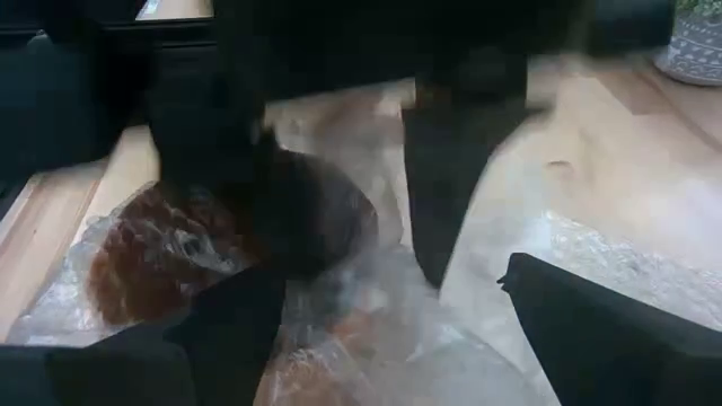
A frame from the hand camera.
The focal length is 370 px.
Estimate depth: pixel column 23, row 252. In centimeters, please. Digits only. 22.3
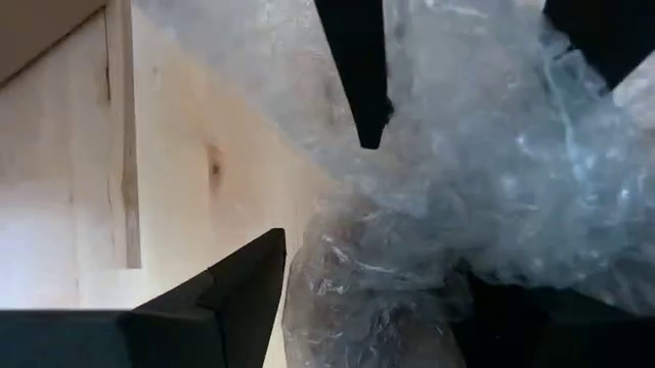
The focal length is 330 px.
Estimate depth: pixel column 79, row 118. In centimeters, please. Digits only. 20.3
